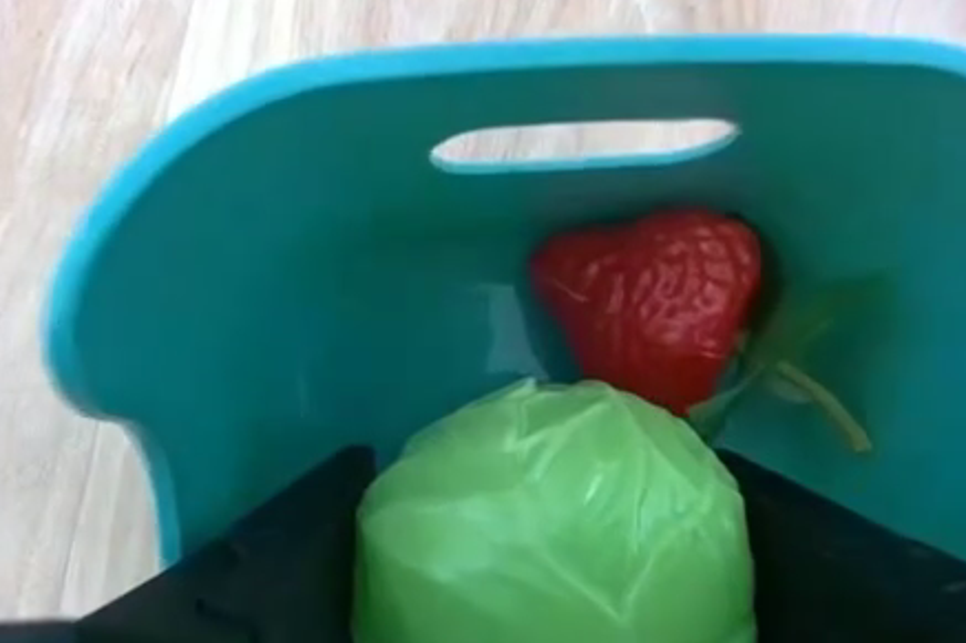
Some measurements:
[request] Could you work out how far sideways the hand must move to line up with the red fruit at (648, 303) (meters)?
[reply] Right 0.012 m
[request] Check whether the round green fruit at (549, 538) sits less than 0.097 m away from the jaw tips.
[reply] Yep
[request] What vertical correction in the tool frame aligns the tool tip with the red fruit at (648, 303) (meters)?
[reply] Up 0.030 m
